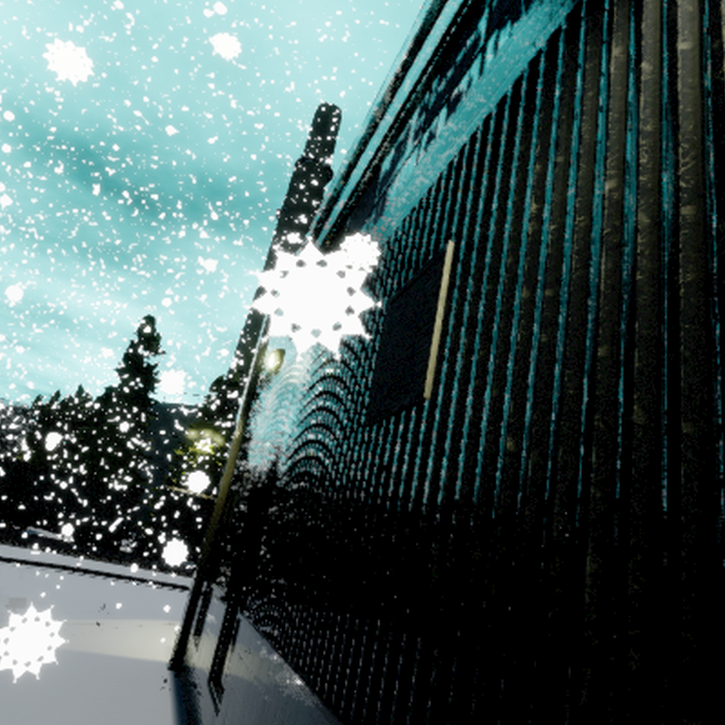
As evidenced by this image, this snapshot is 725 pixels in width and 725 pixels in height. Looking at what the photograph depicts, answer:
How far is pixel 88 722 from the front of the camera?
24.4ft

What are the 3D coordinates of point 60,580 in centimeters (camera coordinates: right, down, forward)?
(-1173, 838, 2248)

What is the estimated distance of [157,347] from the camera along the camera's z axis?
172ft

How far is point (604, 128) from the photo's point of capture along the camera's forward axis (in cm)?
228

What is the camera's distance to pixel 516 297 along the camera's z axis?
258 cm

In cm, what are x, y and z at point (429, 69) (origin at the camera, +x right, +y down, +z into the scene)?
(67, -295, 572)

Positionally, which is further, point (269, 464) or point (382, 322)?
point (269, 464)

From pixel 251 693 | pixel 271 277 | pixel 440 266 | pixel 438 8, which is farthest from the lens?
pixel 438 8

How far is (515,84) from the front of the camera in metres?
3.29

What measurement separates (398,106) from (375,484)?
459 centimetres

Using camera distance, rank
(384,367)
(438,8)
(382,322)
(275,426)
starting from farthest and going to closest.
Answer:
(275,426), (438,8), (382,322), (384,367)

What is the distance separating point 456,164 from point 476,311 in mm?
1441

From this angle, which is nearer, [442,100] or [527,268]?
[527,268]

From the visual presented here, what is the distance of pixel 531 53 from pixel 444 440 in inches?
85.9

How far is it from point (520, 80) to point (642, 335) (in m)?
2.09

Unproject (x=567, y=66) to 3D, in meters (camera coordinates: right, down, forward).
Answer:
(0.97, -1.41, 2.72)

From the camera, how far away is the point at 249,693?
17.3 feet

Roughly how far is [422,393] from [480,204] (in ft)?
3.67

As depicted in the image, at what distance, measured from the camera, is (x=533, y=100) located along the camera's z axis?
118 inches

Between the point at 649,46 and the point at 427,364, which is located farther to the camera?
the point at 427,364

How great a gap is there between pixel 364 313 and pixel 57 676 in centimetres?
807

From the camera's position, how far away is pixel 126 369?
164 feet

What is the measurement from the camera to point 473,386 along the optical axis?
2.74 metres
